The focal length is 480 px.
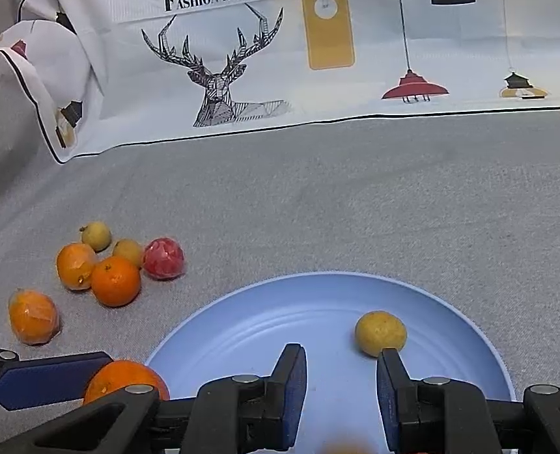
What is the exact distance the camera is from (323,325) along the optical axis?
0.970 ft

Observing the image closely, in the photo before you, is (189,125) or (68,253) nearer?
(68,253)

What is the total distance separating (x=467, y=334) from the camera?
0.248 metres

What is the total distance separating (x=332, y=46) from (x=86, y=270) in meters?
0.428

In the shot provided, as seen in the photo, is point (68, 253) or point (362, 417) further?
point (68, 253)

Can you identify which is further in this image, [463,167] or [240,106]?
[240,106]

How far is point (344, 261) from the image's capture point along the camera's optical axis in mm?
353

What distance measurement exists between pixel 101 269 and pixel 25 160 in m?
0.282

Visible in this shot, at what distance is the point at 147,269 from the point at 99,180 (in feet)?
0.670

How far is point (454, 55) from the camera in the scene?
0.583m

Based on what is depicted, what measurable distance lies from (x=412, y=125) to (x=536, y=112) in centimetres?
14.8

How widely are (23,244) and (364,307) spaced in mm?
344

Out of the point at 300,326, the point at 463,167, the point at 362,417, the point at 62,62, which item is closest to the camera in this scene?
the point at 362,417

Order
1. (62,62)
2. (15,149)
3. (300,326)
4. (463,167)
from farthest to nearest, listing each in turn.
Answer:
(62,62)
(15,149)
(463,167)
(300,326)

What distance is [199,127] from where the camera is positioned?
0.591 m

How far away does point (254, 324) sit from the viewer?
0.300 m

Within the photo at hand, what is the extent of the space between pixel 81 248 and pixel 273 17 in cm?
40.8

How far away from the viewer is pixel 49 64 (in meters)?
0.576

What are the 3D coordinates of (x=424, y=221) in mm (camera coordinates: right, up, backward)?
(112, 5, -370)

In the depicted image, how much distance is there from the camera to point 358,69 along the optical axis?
0.609m

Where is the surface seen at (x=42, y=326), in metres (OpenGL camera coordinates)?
(-0.172, -0.069, -0.317)

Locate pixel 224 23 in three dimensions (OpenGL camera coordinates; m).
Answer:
(-0.080, 0.276, -0.624)

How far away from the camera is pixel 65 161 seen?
592mm
